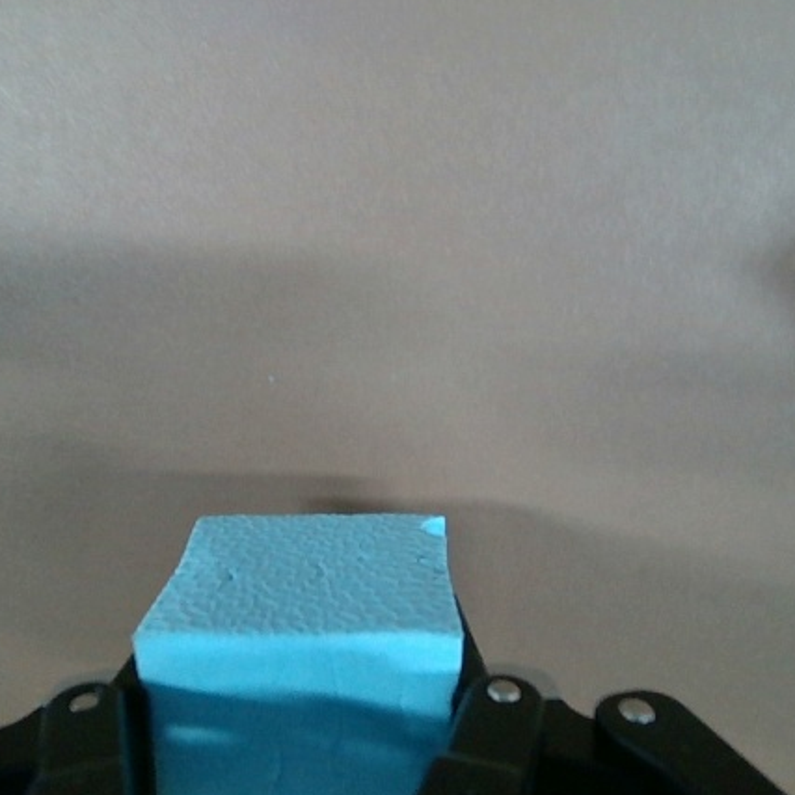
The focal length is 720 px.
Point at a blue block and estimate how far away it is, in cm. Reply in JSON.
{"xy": [296, 646], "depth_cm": 11.7}
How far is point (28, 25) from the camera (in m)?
0.200
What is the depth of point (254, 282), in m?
0.205
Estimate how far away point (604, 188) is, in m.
0.191
